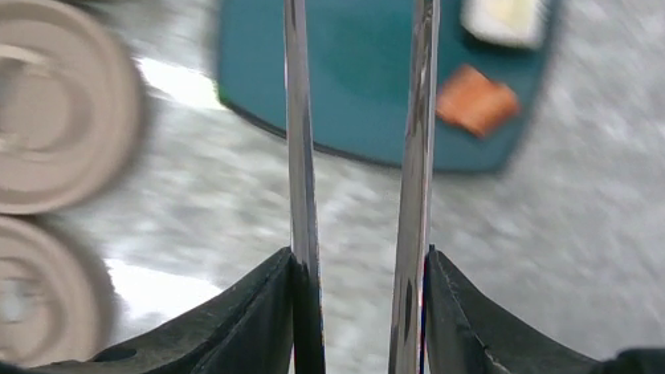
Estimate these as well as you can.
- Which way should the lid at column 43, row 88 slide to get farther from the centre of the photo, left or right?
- Left
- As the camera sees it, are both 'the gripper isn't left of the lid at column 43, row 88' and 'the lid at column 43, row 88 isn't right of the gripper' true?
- Yes
